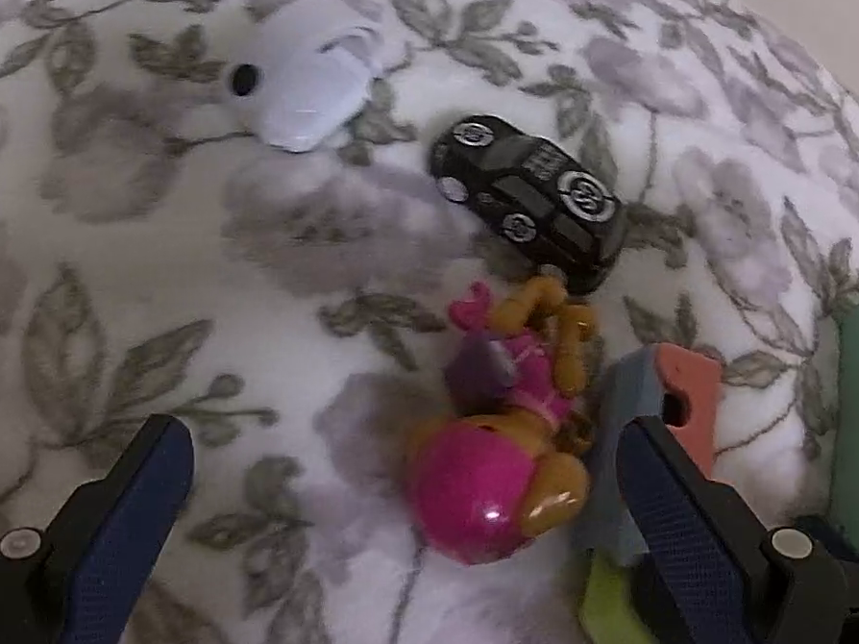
How wide should I open the fingers to get around the black toy car at [518, 181] (centimeters)? A rough figure will do. Spell it out.
Three centimetres.
real length of the black toy car at [518, 181] (centimeters)? A rough figure will do. Spell it out.
Seven centimetres.
Let me know the depth of the black toy car at [518, 181]. (in centimeters) A rough figure will do. Spell it out.
Eighteen centimetres.
